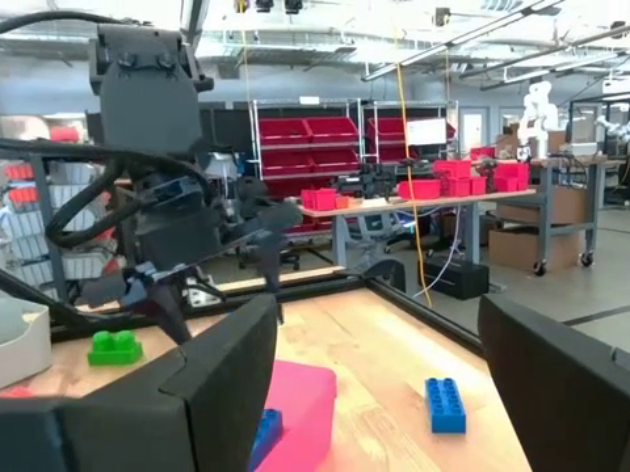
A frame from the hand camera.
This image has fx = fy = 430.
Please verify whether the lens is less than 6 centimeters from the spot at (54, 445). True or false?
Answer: true
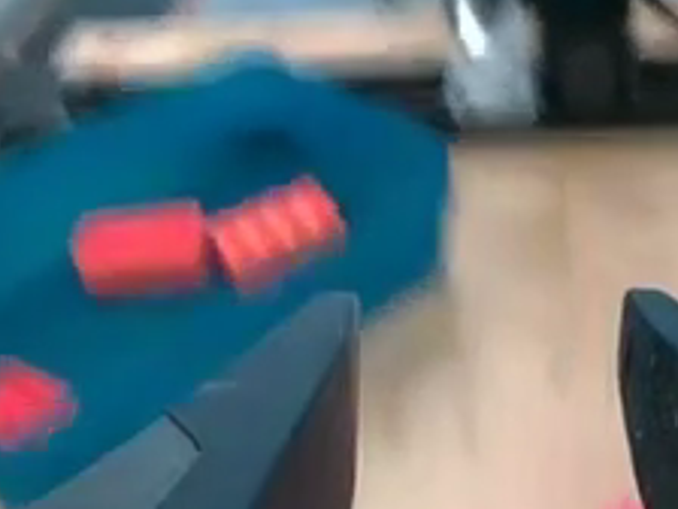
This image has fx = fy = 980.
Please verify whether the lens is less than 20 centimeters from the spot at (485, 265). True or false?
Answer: false
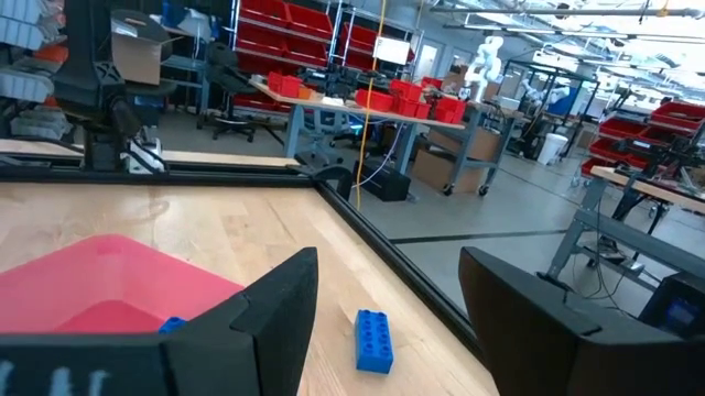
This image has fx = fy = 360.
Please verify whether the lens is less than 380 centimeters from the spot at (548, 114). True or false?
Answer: false
